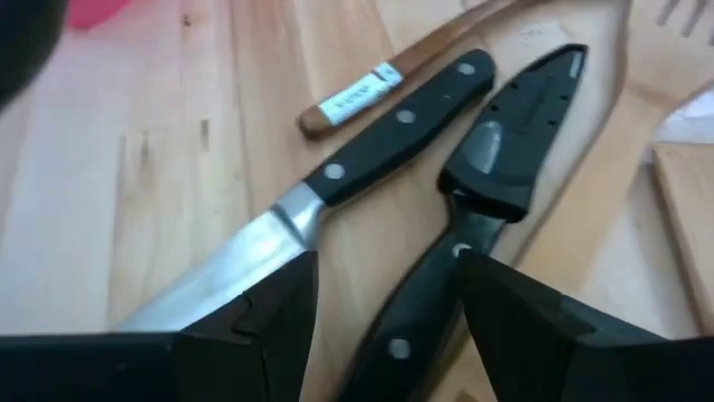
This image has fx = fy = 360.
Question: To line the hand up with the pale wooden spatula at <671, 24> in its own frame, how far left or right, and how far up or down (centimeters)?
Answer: 14.8 centimeters right, then 7.9 centimeters up

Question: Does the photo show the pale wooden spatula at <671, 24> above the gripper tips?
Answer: yes

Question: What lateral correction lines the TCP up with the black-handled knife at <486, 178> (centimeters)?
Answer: 3.6 centimeters right

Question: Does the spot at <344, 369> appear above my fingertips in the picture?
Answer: no

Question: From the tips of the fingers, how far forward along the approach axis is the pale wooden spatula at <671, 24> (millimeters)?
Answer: approx. 107 millimeters

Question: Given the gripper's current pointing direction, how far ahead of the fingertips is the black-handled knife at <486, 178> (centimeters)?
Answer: approx. 3.1 centimeters

